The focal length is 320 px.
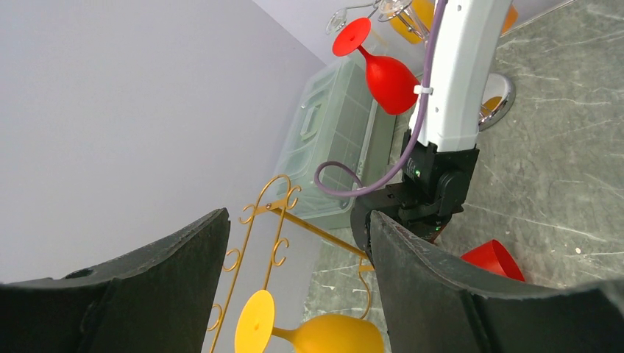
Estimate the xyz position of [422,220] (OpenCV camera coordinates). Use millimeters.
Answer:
(134, 51, 383)

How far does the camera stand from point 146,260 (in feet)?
0.278

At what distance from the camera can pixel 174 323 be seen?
0.091 meters

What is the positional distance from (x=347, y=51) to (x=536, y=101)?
0.374 metres

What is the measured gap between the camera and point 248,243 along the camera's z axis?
0.760m

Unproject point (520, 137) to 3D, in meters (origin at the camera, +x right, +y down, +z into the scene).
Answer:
(0.383, -0.076, 0.576)

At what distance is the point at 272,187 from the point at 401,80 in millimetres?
397

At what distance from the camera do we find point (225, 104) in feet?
2.599

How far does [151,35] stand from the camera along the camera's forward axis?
71.5 cm

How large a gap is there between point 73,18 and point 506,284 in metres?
0.842

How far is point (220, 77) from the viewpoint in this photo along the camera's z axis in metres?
0.796

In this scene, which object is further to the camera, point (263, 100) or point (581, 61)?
point (263, 100)

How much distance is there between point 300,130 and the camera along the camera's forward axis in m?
0.816

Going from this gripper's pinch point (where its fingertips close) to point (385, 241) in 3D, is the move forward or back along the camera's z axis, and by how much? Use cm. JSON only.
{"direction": "back", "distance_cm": 3.2}

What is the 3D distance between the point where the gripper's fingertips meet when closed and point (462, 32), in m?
0.250

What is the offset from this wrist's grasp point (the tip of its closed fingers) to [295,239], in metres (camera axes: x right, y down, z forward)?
(-0.035, 0.143, 0.689)

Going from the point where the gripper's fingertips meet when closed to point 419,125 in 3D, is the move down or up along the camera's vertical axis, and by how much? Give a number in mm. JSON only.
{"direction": "up", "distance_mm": 76}

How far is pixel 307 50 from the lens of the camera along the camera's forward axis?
988 mm

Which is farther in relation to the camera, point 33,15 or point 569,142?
point 33,15

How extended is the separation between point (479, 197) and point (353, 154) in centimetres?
27.3

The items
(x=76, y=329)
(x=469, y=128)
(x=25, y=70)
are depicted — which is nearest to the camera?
(x=76, y=329)

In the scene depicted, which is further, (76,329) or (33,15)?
(33,15)

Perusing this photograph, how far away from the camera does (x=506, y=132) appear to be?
0.602m

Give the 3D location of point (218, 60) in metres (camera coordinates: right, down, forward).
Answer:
(-0.235, -0.298, 0.800)

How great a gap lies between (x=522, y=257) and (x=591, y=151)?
19.3cm

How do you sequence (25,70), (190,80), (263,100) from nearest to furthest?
(25,70), (190,80), (263,100)

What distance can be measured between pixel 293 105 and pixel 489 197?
0.565m
